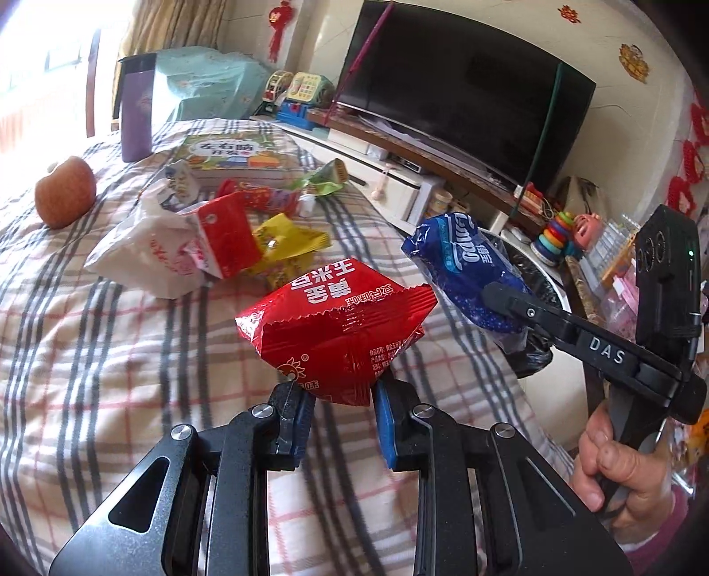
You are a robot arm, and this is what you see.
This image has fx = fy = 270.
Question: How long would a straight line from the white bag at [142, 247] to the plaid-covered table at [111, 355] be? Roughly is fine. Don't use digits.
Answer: seventy-six millimetres

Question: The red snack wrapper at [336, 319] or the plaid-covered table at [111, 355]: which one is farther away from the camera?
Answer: the plaid-covered table

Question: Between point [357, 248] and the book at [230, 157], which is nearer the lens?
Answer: point [357, 248]

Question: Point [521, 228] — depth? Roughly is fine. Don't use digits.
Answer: nine hundred ninety-nine millimetres

